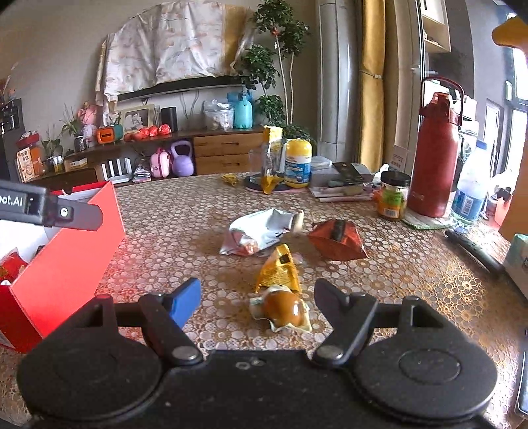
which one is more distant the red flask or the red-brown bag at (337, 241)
the red flask
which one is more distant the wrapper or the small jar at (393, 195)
the small jar
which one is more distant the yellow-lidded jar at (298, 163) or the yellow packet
the yellow-lidded jar
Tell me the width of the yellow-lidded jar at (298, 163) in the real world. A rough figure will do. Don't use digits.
six centimetres
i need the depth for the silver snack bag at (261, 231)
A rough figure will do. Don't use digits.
thirty-seven centimetres
